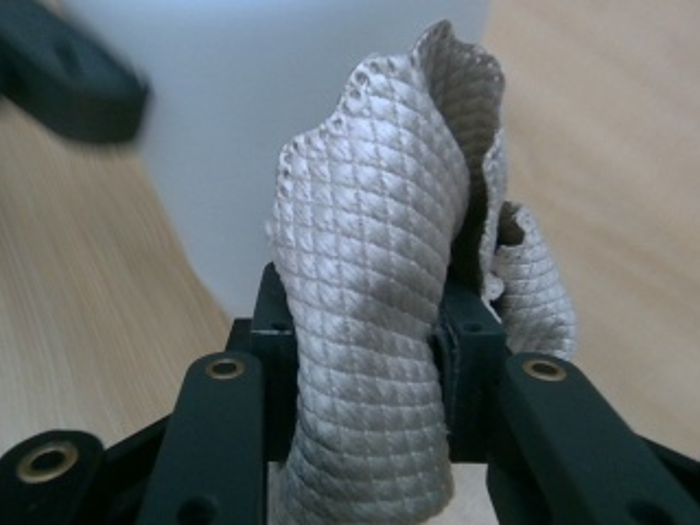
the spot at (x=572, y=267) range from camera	18cm.
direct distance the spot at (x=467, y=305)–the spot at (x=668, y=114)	19cm.
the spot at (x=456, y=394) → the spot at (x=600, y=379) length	10cm.
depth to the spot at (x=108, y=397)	15cm.
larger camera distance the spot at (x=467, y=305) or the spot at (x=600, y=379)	The spot at (x=600, y=379).
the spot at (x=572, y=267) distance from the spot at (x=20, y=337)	20cm.
